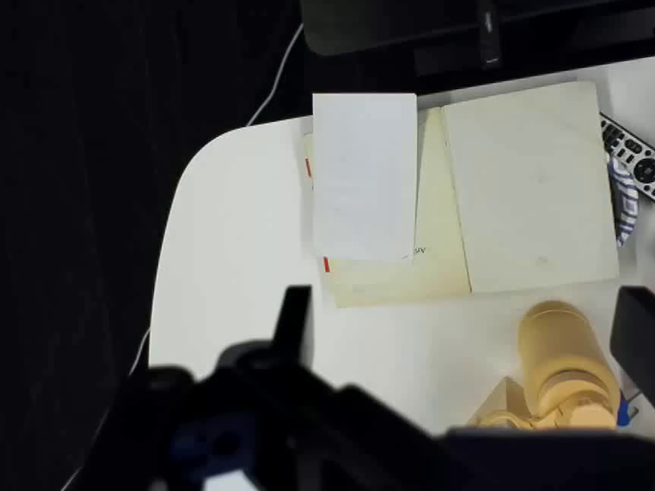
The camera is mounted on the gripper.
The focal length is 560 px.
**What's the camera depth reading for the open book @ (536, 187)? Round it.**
0.66 metres

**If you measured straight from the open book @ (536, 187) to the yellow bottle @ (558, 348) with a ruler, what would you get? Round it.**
0.20 metres

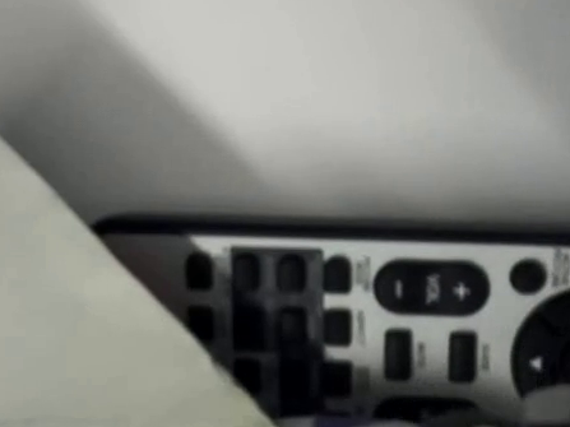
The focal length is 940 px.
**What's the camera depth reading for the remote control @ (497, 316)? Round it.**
0.17 metres

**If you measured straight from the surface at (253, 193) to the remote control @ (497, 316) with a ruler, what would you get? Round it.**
0.06 metres

